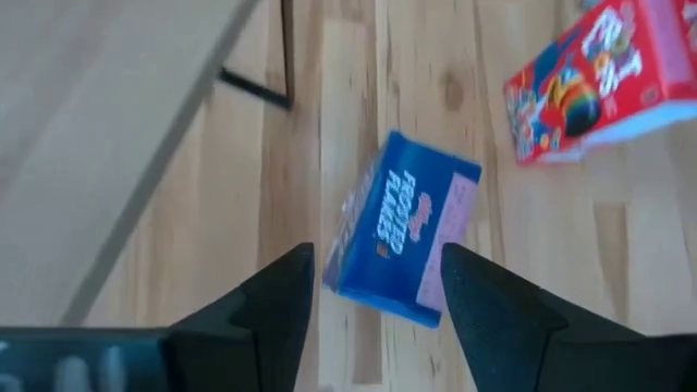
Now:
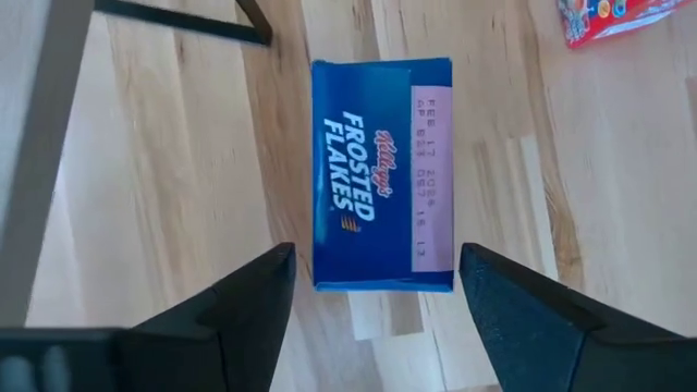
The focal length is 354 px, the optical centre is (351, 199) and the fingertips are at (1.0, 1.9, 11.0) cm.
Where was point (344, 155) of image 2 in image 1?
[395, 200]
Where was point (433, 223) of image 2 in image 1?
[439, 272]
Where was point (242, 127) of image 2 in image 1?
[251, 172]
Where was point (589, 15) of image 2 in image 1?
[534, 143]
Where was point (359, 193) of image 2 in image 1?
[397, 231]
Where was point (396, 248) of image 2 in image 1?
[409, 280]
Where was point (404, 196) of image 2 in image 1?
[426, 245]
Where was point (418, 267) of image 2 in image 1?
[420, 300]
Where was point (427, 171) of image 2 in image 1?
[446, 235]
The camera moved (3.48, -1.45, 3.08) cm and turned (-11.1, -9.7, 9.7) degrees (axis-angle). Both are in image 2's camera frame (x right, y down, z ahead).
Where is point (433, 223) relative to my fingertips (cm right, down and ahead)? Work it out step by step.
In image 1: (439, 272)
Lens distortion: small
With the camera's turn undone = (439, 272) rotated by (11.1, 9.7, -9.7) degrees = (510, 183)
Disparity in x = 510 - 433 = 77 px
Pixels from centre = 510 - 351 = 159 px
Depth = (focal length * move right - pixels from centre * move ahead) / disparity = (354 * 3.48 - 159 * 3.08) / 77 = (1231.92 - 489.72) / 77 = 742.2 / 77 = 9.6 cm
Right of the camera = (x - centre x) * depth / focal length = (433 - 351) * 9.6 / 354 = 2.2 cm
Down from the camera = (y - centre y) * depth / focal length = (223 - 199) * 9.6 / 354 = 0.7 cm
From the fingertips = (right, down, depth) - fingertips = (2.2, 0.7, 9.6) - (1.0, 1.9, 11.0) = (1.2, -1.2, -1.4) cm
Between the fingers? maybe
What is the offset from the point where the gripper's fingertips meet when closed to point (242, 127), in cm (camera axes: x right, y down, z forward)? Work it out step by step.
In image 1: (251, 172)
Lens distortion: small
With the camera's turn undone = (251, 172) rotated by (11.1, 9.7, -9.7) degrees = (302, 116)
Disparity in x = 302 - 242 = 60 px
Pixels from centre = 302 - 351 = -49 px
Depth = (focal length * move right - pixels from centre * move ahead) / disparity = (354 * 3.48 - (-49) * 3.08) / 60 = (1231.92 - (-150.92)) / 60 = 1382.84 / 60 = 23.0 cm
Right of the camera = (x - centre x) * depth / focal length = (242 - 351) * 23.0 / 354 = -7.1 cm
Down from the camera = (y - centre y) * depth / focal length = (127 - 199) * 23.0 / 354 = -4.7 cm
From the fingertips = (right, down, depth) - fingertips = (-7.1, -4.7, 23.0) - (1.0, 1.9, 11.0) = (-8.1, -6.6, 12.0) cm
Between the fingers? no
